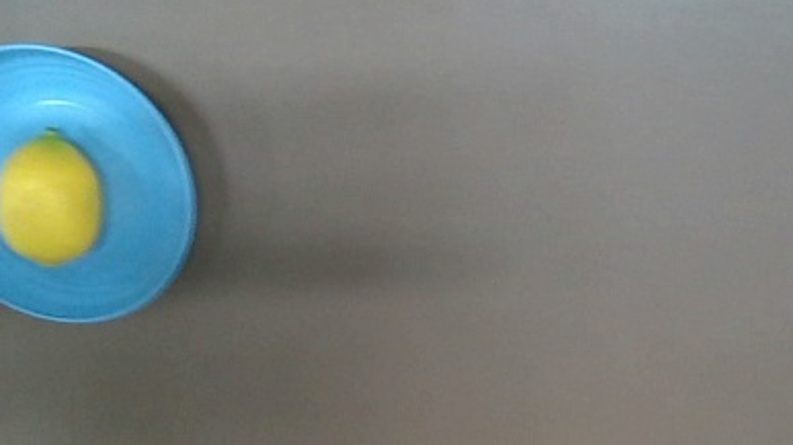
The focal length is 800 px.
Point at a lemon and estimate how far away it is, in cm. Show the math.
Position in the image: (48, 185)
Endpoints: (17, 148), (78, 257)
Size in the image = sqrt((78 - 17)^2 + (257 - 148)^2) = 125 px
Actual size: about 7.9 cm
Depth = focal length * actual size / size in the image = 800 * 7.9 / 125 = 50.6 cm
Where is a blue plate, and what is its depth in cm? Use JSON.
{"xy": [3, 95], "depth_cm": 53.7}
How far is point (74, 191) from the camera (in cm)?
51.7
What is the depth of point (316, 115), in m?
0.548
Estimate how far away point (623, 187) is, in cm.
55.7
